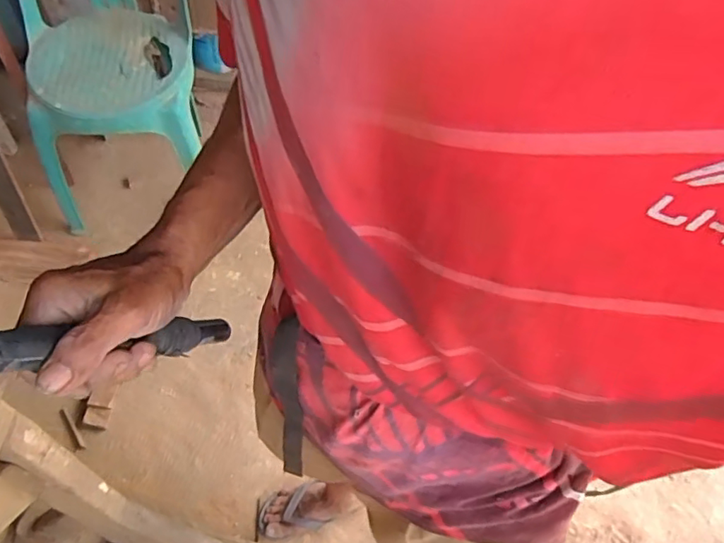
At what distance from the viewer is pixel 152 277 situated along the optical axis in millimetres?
346

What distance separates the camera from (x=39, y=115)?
1.244 metres

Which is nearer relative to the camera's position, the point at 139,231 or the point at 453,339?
the point at 453,339

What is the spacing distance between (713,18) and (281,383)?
397 mm

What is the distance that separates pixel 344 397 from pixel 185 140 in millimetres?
1084

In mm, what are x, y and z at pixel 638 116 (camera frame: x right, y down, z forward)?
(61, -33, 143)

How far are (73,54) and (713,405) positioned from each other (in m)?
1.492

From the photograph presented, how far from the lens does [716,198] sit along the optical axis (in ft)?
0.498

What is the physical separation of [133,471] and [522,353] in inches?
48.21

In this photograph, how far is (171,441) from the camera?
1.255 m

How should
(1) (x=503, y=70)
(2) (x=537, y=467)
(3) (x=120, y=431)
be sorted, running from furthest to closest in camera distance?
(3) (x=120, y=431) → (2) (x=537, y=467) → (1) (x=503, y=70)

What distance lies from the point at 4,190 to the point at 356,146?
1.477 metres

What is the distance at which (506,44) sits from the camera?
0.467 feet

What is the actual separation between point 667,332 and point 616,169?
0.061 metres

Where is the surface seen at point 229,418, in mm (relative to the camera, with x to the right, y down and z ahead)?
(-322, 356, 1291)

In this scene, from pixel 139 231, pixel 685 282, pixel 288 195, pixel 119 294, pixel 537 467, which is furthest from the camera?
pixel 139 231

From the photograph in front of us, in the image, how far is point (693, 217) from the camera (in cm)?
15.6

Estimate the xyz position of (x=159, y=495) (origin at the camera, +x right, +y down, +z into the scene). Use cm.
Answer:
(-46.6, 51.3, 118.2)

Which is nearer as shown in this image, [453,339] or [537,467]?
[453,339]

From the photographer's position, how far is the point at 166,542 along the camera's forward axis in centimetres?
94.2

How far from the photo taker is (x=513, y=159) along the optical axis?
0.526 feet

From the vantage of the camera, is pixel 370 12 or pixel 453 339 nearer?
pixel 370 12

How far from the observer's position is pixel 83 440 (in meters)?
1.217
